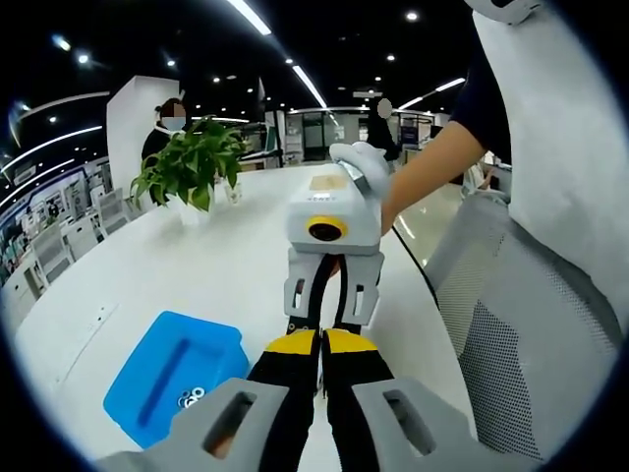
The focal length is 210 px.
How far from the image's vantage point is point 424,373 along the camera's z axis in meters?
0.167

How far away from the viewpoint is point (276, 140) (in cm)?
178.8

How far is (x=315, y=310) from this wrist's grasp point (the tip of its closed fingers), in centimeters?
5.4

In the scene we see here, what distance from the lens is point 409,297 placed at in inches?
11.05

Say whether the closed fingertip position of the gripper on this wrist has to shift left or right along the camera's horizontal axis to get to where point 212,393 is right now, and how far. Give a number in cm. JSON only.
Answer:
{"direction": "left", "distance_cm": 3.6}

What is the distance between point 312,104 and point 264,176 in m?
4.490

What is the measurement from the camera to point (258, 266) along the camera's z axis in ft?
1.243

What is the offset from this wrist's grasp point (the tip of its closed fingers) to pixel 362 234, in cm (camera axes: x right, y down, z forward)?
(2.8, -6.0, 3.1)

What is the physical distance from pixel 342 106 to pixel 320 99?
0.630 m

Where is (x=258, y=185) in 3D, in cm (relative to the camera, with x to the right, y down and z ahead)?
(-32.7, -28.6, 108.9)

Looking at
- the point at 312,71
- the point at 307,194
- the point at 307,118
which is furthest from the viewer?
the point at 307,118

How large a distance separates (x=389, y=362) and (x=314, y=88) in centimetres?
545.1

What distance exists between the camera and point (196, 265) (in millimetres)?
387

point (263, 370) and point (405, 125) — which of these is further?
point (405, 125)

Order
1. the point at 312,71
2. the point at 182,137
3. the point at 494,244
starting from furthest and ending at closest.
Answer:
1. the point at 312,71
2. the point at 182,137
3. the point at 494,244

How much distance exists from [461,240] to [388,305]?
159 millimetres

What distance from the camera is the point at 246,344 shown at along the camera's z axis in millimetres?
223

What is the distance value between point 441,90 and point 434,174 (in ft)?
18.991

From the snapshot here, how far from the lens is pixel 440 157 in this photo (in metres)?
0.218

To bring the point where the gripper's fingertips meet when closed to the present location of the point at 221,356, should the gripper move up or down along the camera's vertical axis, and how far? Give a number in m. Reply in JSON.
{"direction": "down", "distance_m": 0.085}

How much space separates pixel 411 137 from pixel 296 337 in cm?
617.4

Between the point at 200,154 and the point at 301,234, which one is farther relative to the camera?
the point at 200,154

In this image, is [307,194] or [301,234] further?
[301,234]

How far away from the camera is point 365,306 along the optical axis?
156 millimetres

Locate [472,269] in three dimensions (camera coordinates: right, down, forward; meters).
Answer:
(0.230, 0.049, 0.244)

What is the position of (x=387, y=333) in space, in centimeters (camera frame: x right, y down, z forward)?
(8.6, 12.0, 22.8)

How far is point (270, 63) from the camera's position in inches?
112.36
